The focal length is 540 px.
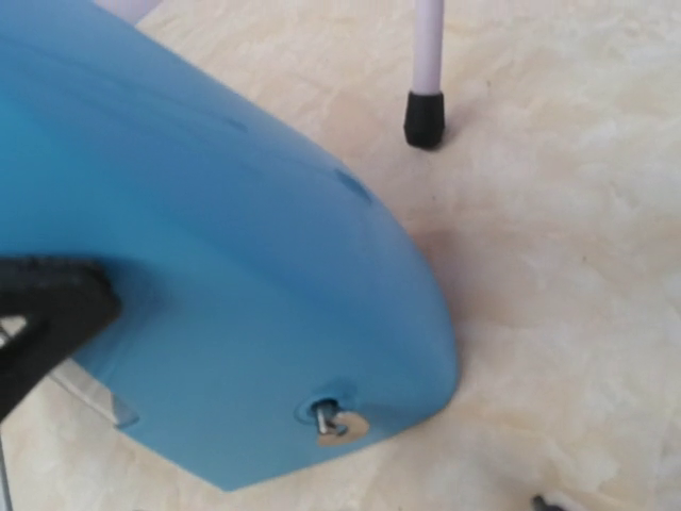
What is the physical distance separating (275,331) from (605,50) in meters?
0.222

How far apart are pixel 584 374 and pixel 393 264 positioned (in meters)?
0.074

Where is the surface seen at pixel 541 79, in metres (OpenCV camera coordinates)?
(0.103, -0.088, 0.254)

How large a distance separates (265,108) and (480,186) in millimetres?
184

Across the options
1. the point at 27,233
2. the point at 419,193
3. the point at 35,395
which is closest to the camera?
the point at 27,233

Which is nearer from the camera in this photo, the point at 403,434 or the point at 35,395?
the point at 403,434

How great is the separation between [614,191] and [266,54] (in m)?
0.299

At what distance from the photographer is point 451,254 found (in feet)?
0.722

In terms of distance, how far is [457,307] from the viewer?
20.5cm

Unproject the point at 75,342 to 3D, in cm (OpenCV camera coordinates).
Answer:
(-5.8, 1.9, 11.3)

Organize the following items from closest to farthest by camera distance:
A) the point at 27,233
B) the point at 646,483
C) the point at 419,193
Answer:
the point at 27,233 < the point at 646,483 < the point at 419,193

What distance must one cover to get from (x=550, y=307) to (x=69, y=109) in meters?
0.164

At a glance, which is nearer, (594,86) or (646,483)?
(646,483)

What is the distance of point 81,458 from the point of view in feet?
0.829

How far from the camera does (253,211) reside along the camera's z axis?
0.124 metres

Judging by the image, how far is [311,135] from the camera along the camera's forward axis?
316mm

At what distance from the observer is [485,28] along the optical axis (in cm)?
29.9

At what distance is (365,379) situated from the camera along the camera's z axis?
15.5cm

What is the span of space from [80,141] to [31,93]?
0.042 feet

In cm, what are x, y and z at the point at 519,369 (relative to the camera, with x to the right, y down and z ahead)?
(6.3, 3.9, 17.9)

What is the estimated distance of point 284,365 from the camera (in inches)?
5.68

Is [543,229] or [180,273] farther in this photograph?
[543,229]

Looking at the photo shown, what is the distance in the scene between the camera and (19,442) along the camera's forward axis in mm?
283
